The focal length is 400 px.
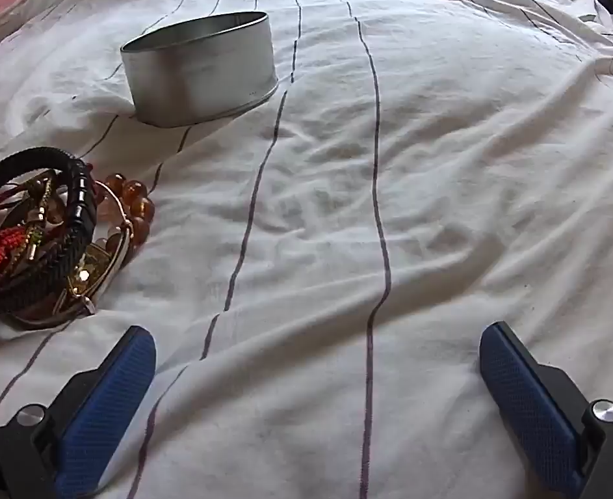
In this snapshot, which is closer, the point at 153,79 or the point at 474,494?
the point at 474,494

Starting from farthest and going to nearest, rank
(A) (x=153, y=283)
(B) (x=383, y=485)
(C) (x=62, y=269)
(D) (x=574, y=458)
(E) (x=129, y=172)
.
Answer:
(E) (x=129, y=172) > (A) (x=153, y=283) > (C) (x=62, y=269) > (B) (x=383, y=485) > (D) (x=574, y=458)

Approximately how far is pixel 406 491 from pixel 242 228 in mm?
114

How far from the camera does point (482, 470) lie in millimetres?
81

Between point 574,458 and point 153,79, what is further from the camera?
point 153,79

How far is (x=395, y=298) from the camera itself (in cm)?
12.4

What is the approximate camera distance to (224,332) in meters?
0.118

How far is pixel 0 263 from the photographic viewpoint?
112 millimetres

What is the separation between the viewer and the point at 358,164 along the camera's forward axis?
18.6 cm

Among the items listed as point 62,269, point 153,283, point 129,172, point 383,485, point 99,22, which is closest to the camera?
point 383,485

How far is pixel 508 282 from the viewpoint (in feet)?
0.413

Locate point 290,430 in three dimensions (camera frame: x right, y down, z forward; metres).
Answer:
(-0.004, 0.045, 0.092)

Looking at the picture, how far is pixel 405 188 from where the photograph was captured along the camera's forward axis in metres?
0.172

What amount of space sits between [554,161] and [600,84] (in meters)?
0.177

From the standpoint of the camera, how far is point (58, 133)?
0.627ft

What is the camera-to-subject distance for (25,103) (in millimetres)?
229

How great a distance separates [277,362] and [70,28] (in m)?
0.556

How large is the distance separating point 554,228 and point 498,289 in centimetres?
4.3

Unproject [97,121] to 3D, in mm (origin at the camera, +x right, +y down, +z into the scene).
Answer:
(-129, -76, 212)

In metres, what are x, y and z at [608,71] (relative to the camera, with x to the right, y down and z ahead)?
(0.312, -0.178, 0.294)

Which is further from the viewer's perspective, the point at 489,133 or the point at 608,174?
the point at 489,133

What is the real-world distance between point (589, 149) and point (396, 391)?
17.4cm
